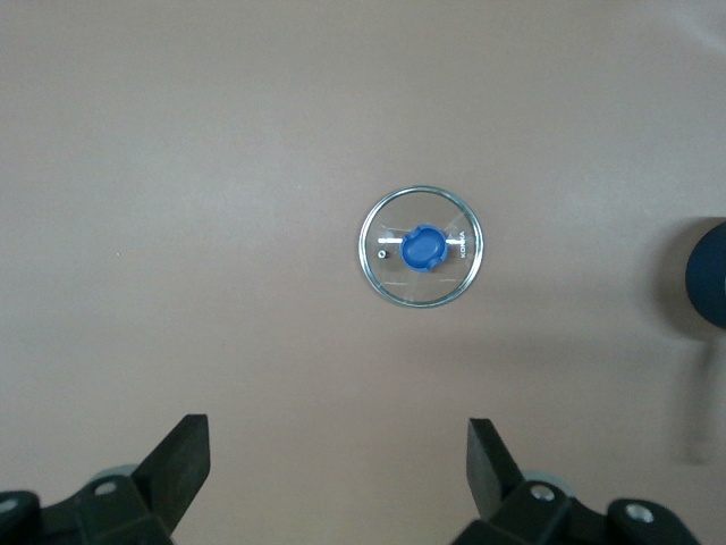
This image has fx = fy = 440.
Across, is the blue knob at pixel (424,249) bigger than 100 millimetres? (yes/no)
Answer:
no
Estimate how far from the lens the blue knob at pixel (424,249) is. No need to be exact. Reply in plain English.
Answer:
I'd say 575 millimetres.
